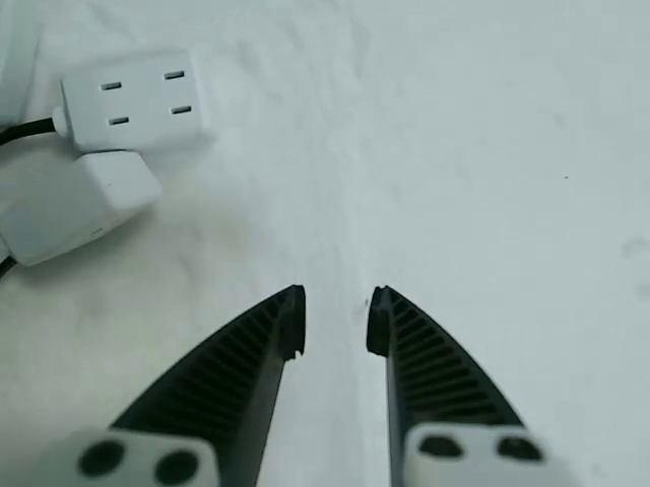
1. Tell me how far into the scene the surface at (82, 28) sits, measured from the camera. (Unit: inches) Leave out the unit.
6.8
2. In this picture, how far from the camera is the surface at (503, 421) in inches? Leave out the unit.
3.3
3. Can you tell how far the surface at (509, 80) is from the camera in inches? Leave out the unit.
7.6
4. quick check: the surface at (452, 427) or the surface at (230, 348) closer to cam?
surface at (452, 427)
5. i need the depth for the surface at (456, 436)
(Unit: inches) Leave out the unit.
3.0
6. Tell me the distance from the viewpoint to the surface at (434, 119). (Unit: inches) Leave out the unit.
7.5
7. What distance separates the surface at (82, 28) from the surface at (503, 421) in inches? Leave out the unit.
7.5
